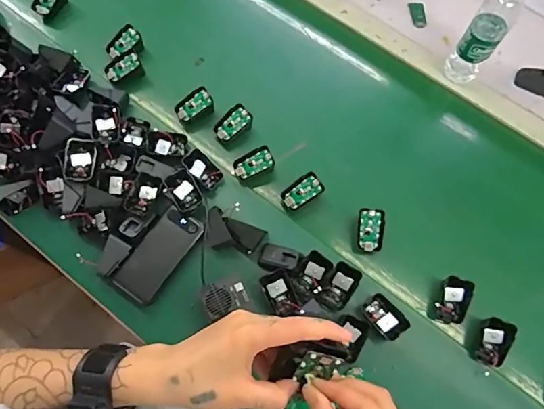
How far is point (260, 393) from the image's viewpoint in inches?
13.09

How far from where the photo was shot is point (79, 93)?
2.485 ft

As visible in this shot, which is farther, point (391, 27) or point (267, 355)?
point (391, 27)

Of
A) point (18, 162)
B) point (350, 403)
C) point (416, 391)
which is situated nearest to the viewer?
point (350, 403)

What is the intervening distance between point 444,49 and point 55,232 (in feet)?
2.671

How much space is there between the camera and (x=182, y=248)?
0.676m

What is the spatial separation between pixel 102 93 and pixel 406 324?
63.9cm

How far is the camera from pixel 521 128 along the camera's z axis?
80.1cm

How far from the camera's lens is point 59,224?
704 millimetres

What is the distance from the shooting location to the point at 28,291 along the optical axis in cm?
135.0

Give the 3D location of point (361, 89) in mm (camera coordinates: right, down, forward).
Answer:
(185, -238, 880)

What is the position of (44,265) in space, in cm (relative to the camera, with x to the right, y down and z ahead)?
(-69.3, 18.7, 128.7)

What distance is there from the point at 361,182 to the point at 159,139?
1.355ft

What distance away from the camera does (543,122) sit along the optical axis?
0.815 metres

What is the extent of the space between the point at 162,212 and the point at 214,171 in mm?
111

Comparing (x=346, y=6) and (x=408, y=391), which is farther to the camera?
(x=346, y=6)

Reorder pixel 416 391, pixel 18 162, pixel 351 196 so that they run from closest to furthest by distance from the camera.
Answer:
pixel 416 391 → pixel 18 162 → pixel 351 196

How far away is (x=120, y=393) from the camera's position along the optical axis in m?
0.340

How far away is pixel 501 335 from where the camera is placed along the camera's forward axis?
25.55 inches

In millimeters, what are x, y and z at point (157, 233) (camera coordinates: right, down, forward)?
(-184, 48, 683)

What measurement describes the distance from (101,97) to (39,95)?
9.8cm

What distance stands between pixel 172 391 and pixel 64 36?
2.600ft

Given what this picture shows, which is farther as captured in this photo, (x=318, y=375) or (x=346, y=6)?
(x=346, y=6)
